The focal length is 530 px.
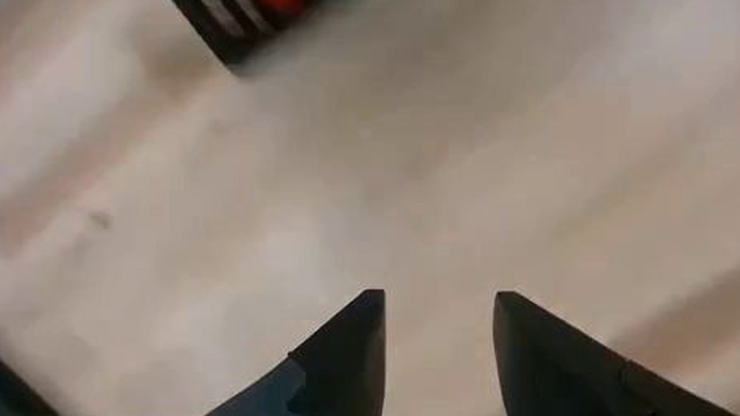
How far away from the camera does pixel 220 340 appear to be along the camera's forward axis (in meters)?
0.282

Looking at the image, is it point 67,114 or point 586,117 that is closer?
point 586,117

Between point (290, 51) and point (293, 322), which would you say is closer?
point (290, 51)

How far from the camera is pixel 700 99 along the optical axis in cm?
22.4

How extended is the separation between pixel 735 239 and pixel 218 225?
0.250m

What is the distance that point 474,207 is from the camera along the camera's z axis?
0.248 metres

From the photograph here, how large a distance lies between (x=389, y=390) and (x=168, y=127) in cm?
17.3

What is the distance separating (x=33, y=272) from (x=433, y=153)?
218 millimetres

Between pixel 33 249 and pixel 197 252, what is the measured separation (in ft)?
0.288

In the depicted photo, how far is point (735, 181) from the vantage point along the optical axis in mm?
231

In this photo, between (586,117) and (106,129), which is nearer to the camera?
(586,117)

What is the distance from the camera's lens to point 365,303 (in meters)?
0.098

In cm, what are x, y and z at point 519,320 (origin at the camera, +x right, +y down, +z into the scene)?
(2.6, 1.9, 8.8)

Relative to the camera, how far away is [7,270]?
28.5 cm

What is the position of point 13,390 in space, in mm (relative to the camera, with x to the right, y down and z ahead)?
(-198, 102, 300)

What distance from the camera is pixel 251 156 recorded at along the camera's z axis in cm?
25.4

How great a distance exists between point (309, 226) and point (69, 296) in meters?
0.138

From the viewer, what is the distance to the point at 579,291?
25.3 centimetres

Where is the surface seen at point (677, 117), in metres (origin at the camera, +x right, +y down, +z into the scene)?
(0.137, -0.040, 0.227)

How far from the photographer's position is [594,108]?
0.230 m

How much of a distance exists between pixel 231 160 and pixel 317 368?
0.654 feet
